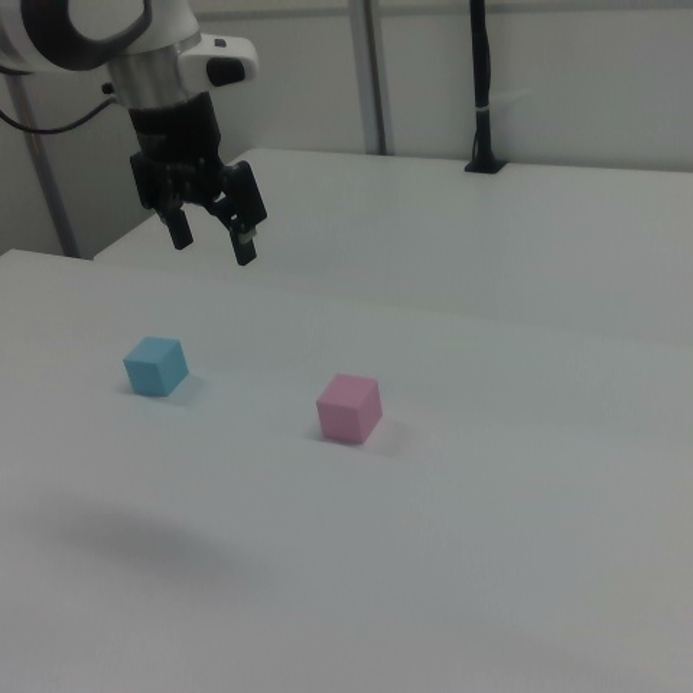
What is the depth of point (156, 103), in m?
0.760
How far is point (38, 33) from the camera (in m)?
0.644
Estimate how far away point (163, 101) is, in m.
0.760
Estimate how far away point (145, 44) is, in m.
0.731
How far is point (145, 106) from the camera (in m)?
0.762
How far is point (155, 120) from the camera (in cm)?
77.6
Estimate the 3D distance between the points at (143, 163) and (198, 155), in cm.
9.4
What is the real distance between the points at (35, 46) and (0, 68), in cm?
8.0
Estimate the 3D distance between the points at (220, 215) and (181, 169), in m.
0.057
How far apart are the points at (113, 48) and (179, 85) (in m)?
0.082
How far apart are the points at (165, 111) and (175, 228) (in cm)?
14.1
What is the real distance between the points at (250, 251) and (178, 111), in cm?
14.9
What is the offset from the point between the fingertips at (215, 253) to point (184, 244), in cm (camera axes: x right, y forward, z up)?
-3.7, 2.2, 1.1
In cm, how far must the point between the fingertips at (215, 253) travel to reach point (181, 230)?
4.8
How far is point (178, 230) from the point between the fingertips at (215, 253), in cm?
4.9
